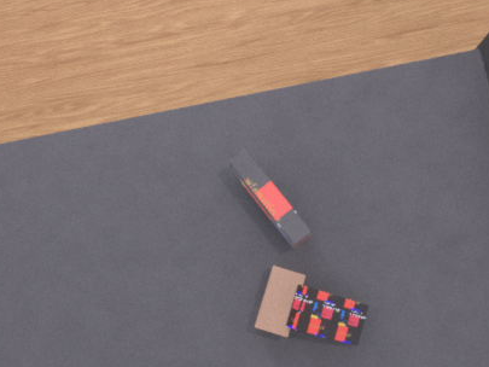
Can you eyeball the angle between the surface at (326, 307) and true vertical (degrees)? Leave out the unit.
62
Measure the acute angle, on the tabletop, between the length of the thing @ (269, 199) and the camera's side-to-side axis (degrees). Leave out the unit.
53
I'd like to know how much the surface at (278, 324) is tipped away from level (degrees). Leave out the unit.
0
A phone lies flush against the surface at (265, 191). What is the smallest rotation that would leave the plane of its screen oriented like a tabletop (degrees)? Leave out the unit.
1
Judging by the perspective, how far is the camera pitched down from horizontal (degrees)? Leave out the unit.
77
